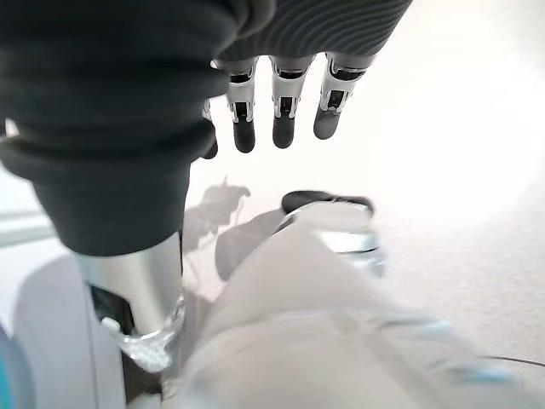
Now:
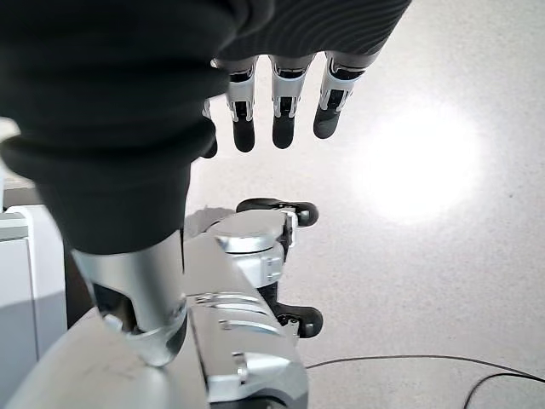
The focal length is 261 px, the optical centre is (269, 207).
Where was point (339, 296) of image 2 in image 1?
[393, 296]
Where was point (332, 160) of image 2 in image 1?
[391, 149]
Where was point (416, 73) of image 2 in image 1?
[497, 47]
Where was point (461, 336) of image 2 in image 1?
[529, 343]
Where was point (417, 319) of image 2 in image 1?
[481, 323]
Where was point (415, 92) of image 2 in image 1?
[494, 69]
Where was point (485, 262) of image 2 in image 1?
out of view
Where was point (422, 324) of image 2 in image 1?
[486, 329]
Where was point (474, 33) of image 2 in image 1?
out of view
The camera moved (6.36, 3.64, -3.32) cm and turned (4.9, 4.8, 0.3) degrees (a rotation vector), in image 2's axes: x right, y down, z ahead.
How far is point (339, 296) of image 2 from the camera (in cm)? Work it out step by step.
In image 1: (393, 296)
Lens distortion: small
With the camera's turn undone = (393, 296) rotated by (-4.9, -4.8, -0.3) degrees = (371, 317)
Parallax in x = 371 - 339 = 32 px
Pixels from centre = 371 - 269 = 102 px
Depth = (focal length * move right - pixels from centre * move ahead) / parallax = (261 * 6.36 - 102 * (-3.32)) / 32 = (1659.96 - (-338.64)) / 32 = 1998.6 / 32 = 62.5 cm
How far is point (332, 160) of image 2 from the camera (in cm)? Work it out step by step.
In image 1: (391, 149)
Lens distortion: small
With the camera's turn undone = (391, 149) rotated by (-4.9, -4.8, -0.3) degrees = (363, 173)
Parallax in x = 363 - 332 = 31 px
Pixels from centre = 363 - 269 = 94 px
Depth = (focal length * move right - pixels from centre * move ahead) / parallax = (261 * 6.36 - 94 * (-3.32)) / 31 = (1659.96 - (-312.08)) / 31 = 1972.04 / 31 = 63.6 cm
